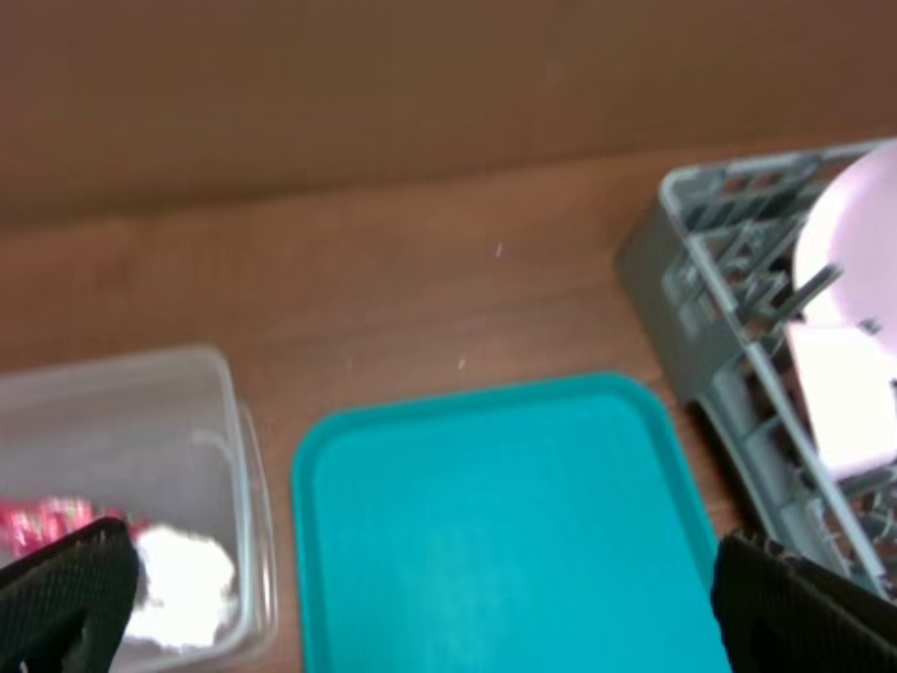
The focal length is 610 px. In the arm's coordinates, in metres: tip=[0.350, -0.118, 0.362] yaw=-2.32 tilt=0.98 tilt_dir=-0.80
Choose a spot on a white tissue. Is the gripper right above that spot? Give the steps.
White tissue: at (185, 569)
Where the gripper would land: (384, 657)
Offset right in the image ≈ -0.133 m
Offset up in the image ≈ 0.048 m
Image right, in the arm's axes = (cos(yaw), sin(yaw)) = (cos(-2.32), sin(-2.32)) = (-0.681, -0.732)
Image up, in the arm's axes = (-sin(yaw), cos(yaw)) = (0.732, -0.681)
Move = offset right × image right + offset up × image up = -0.133 × (-0.681, -0.732) + 0.048 × (0.732, -0.681) = (0.126, 0.065) m
New position = tip + move = (0.350, -0.118) + (0.126, 0.065) = (0.476, -0.053) m
Length of the move = √(0.126² + 0.065²) = 0.142 m
Lined up (within 0.02 m)? 0.142 ≥ 0.02, so no
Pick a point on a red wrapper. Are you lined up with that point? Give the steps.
Red wrapper: at (17, 515)
Where the gripper would land: (384, 657)
Offset right in the image ≈ -0.255 m
Offset up in the image ≈ 0.081 m
Image right, in the arm's axes = (cos(yaw), sin(yaw)) = (cos(-2.32), sin(-2.32)) = (-0.681, -0.732)
Image up, in the arm's axes = (-sin(yaw), cos(yaw)) = (0.732, -0.681)
Move = offset right × image right + offset up × image up = -0.255 × (-0.681, -0.732) + 0.081 × (0.732, -0.681) = (0.233, 0.131) m
New position = tip + move = (0.350, -0.118) + (0.233, 0.131) = (0.583, 0.013) m
Length of the move = √(0.233² + 0.131²) = 0.267 m
Lined up (within 0.02 m)? 0.267 ≥ 0.02, so no
